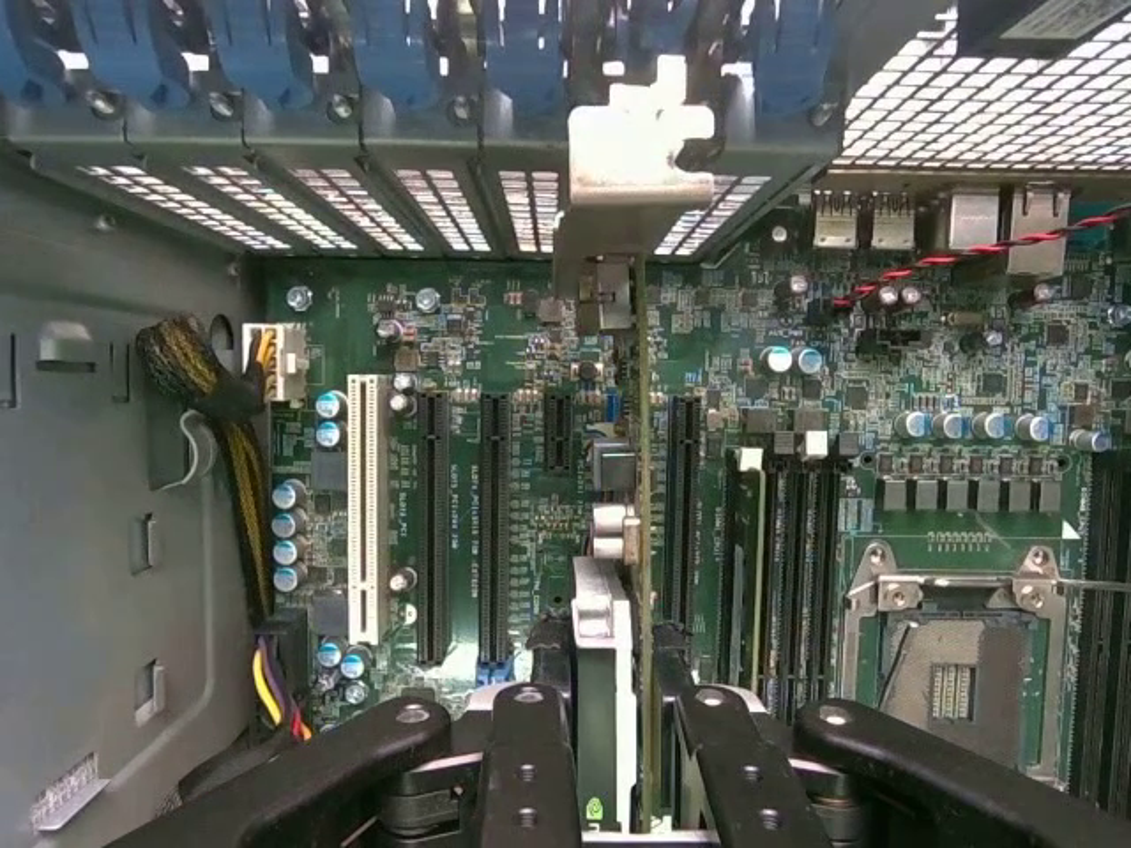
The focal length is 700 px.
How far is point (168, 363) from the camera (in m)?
0.159
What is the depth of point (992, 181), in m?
0.193
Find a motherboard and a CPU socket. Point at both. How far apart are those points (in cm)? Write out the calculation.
Motherboard: at (532, 354), depth ≈ 22.9 cm
CPU socket: at (955, 672), depth ≈ 23.6 cm
Gap across the image ≈ 18.0 cm
Depth gap = 23.6 - 22.9 = 0.7 cm
Straight-line distance = sqrt(gap across the image^2 + depth gap^2) = sqrt(18.0^2 + 0.7^2) = 18.0 cm
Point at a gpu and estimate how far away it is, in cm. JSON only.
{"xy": [605, 654], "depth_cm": 12.8}
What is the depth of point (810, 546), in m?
0.232
